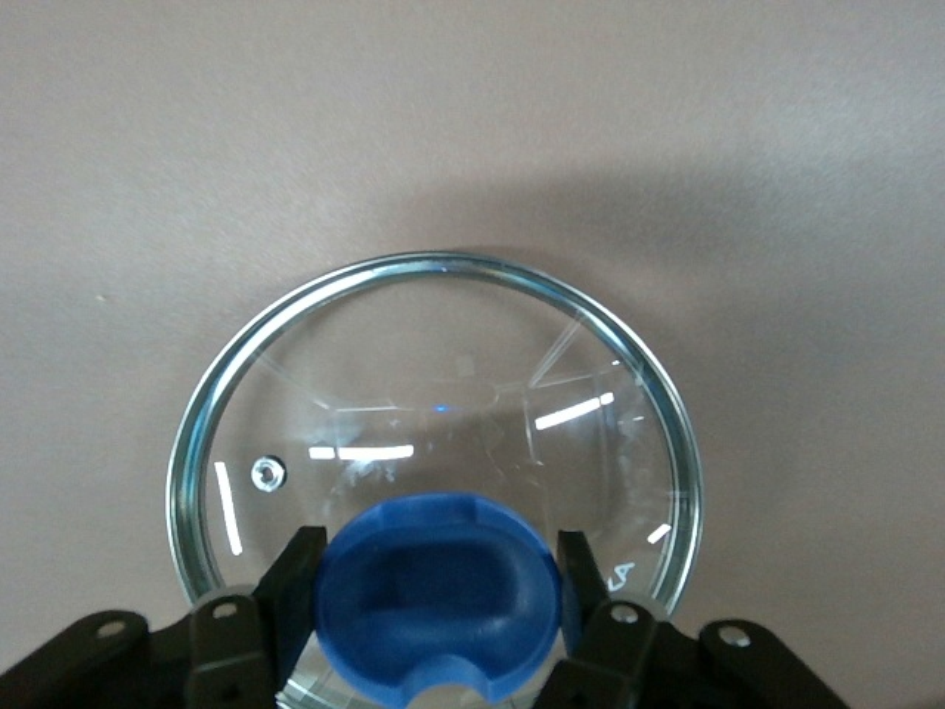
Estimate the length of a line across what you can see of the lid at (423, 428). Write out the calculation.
Real size ~ 16.3 cm
Opposite edges: (182, 423), (691, 434)
Size in the image = sqrt((691 - 182)**2 + (434 - 423)**2) = 509 px
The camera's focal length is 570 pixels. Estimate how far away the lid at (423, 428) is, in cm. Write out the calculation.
Distance = focal length * real size / size in the image = 570 * 16.3 / 509 = 18.3 cm
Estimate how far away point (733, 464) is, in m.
0.214
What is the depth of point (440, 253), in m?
0.187
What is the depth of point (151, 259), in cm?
19.3
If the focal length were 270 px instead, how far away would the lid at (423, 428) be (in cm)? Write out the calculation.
Distance = focal length * real size / size in the image = 270 * 16.3 / 509 = 8.6 cm
